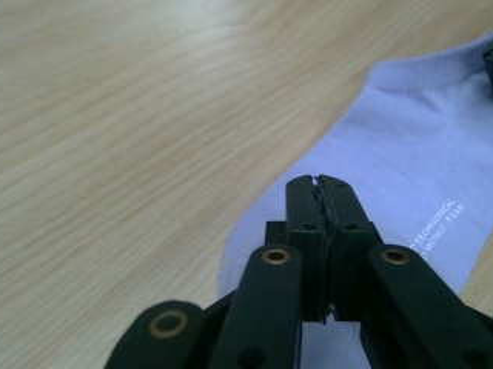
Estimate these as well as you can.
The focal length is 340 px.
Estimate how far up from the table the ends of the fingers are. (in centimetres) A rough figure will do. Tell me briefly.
The tips are 3cm up.
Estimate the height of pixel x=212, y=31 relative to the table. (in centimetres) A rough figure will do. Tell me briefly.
It's 0cm up.
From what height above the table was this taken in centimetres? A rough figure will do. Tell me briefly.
It's 13cm up.
